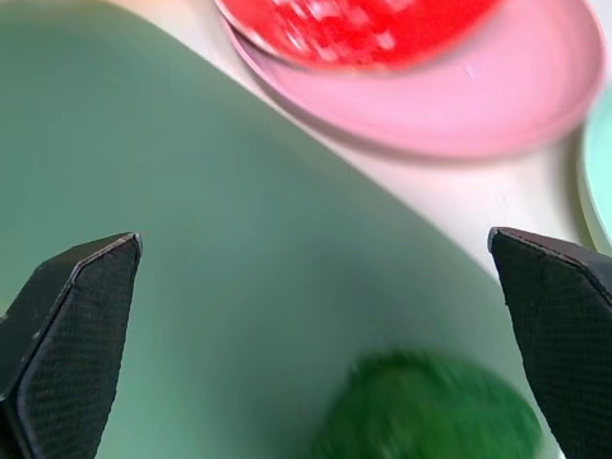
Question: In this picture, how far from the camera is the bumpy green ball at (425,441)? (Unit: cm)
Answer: 11.5 cm

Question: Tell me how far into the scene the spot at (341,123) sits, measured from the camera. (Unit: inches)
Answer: 8.5 in

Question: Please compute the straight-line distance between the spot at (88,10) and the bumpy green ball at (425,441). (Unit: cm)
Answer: 24.7 cm

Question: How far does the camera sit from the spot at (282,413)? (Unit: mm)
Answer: 155 mm

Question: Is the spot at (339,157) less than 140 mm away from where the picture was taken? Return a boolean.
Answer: False

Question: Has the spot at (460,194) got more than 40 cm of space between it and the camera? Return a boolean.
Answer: False

